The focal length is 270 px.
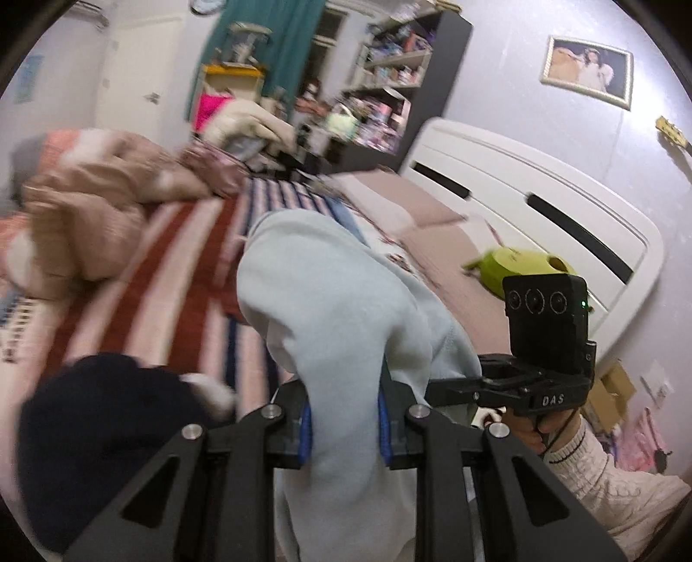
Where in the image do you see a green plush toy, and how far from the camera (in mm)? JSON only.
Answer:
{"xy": [517, 267], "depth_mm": 652}

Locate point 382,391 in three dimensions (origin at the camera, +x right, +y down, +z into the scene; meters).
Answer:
(0.014, 0.037, 0.094)

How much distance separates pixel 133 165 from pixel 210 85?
2300mm

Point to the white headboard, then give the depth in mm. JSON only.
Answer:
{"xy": [541, 207], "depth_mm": 798}

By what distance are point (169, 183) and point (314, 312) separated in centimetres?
98.5

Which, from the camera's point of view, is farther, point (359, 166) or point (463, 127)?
point (359, 166)

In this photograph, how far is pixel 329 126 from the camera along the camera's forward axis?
1.811 m

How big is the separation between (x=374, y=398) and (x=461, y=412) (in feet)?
0.316

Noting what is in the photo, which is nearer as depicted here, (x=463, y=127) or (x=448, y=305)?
(x=448, y=305)

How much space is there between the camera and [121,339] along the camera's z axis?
352 mm

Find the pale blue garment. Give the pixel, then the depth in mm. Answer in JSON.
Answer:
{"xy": [328, 311], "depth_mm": 107}

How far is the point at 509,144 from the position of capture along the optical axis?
35.84 inches

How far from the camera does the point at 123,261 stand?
450mm

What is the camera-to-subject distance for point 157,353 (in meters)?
0.369

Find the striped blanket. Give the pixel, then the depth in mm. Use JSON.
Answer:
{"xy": [181, 277], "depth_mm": 540}

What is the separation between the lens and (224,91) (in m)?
1.907

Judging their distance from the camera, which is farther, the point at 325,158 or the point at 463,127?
the point at 325,158

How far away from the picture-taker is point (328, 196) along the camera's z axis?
1.300 m

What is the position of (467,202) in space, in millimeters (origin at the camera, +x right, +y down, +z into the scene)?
(603, -440, 1142)

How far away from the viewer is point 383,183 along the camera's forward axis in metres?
1.367

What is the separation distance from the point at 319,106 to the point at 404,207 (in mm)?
2216
